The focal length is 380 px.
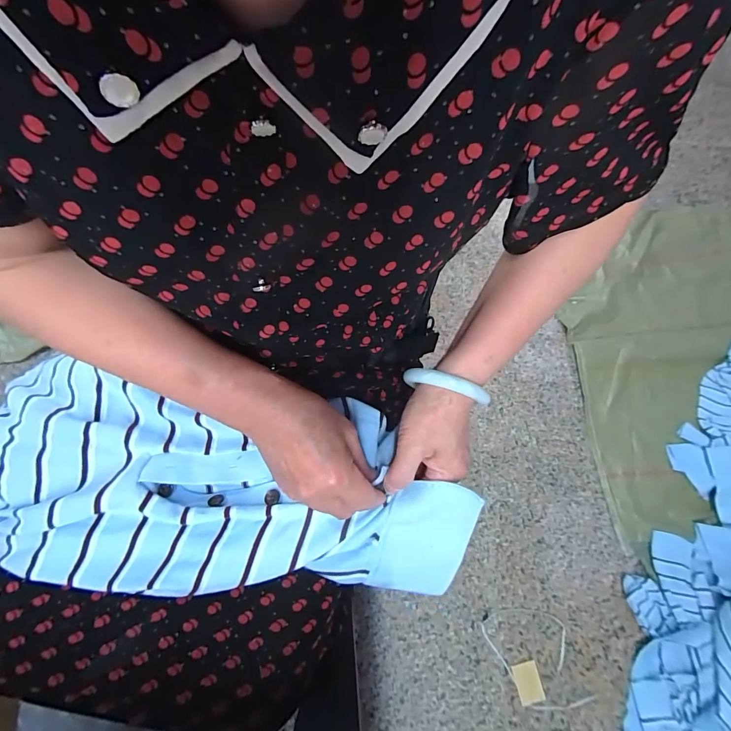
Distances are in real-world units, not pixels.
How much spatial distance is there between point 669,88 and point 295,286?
0.698ft

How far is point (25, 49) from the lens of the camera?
124 mm

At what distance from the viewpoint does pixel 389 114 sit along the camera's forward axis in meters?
0.154

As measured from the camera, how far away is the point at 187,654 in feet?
1.044

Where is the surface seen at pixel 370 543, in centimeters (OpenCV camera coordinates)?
(0.4, 14.8, 31.8)

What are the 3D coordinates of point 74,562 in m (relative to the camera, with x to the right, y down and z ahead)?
(-0.239, 0.162, 0.314)

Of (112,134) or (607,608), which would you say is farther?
(607,608)

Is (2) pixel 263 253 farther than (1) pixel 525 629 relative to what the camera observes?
No

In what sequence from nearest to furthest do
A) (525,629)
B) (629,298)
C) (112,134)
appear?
(112,134) < (525,629) < (629,298)

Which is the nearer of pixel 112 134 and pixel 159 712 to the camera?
pixel 112 134

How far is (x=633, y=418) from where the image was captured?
1049mm

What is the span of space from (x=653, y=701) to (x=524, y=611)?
0.295 meters

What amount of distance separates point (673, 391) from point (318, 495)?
120.0 cm

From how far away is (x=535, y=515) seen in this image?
0.954 metres

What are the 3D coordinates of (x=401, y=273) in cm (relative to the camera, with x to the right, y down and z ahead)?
(2.2, -5.6, 23.4)

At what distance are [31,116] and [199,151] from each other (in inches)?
2.24

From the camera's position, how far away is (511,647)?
0.855 meters

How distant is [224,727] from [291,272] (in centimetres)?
37.0

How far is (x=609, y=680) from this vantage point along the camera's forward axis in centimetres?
83.1

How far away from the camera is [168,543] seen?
323mm

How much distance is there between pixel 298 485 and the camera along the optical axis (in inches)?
10.19

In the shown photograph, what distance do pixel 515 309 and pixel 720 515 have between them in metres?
1.062

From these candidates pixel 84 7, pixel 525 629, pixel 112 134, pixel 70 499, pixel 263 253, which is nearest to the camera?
pixel 84 7
